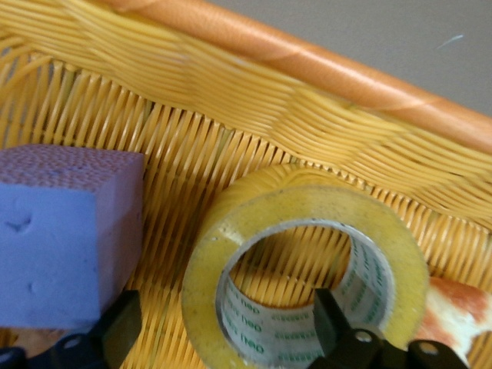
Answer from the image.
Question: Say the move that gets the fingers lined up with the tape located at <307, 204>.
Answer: 0.035 meters to the right, 0.057 meters up

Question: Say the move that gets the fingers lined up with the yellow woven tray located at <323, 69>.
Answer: 0.034 meters to the right, 0.104 meters up

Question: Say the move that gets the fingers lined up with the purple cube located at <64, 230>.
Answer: 0.056 meters to the left, 0.050 meters up

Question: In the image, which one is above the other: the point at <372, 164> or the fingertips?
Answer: the point at <372, 164>

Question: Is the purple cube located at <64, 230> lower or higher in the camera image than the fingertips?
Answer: higher

